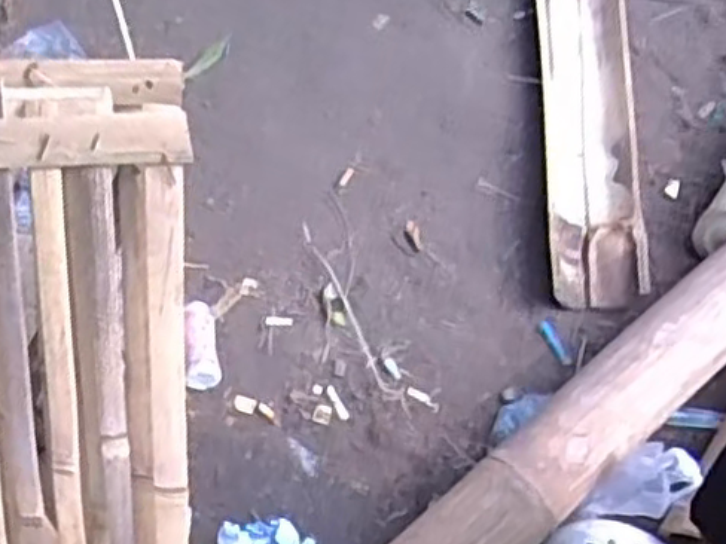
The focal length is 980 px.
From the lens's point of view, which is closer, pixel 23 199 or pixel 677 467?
pixel 23 199

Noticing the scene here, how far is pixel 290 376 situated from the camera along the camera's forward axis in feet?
3.14

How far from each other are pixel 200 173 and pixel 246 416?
0.33 metres

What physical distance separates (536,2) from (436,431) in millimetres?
611

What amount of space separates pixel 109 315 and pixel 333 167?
1.827 ft

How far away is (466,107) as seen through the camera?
1181mm

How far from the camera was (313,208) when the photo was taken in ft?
3.60

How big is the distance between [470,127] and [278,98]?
23.4 centimetres

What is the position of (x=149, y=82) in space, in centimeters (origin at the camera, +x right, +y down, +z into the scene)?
(-13.5, -11.9, 62.2)

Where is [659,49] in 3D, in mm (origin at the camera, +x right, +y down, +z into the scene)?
(352, -263, 1241)

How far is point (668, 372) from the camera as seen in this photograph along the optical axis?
0.88 m

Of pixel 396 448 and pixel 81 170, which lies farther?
pixel 396 448

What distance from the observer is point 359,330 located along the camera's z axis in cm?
98.7

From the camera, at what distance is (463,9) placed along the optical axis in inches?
49.62

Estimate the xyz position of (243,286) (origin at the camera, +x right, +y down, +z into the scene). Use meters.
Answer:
(-0.127, 0.016, 1.030)

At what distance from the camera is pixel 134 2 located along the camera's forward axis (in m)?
1.26

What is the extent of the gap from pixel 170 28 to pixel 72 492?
744mm

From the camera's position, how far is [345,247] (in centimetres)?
105.2

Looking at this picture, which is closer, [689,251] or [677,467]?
[677,467]

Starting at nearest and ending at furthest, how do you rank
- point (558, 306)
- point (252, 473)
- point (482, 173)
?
point (252, 473)
point (558, 306)
point (482, 173)

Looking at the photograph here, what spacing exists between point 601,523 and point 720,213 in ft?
1.15

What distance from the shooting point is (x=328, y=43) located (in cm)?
125.1

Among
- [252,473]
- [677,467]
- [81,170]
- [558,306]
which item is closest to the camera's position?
[81,170]
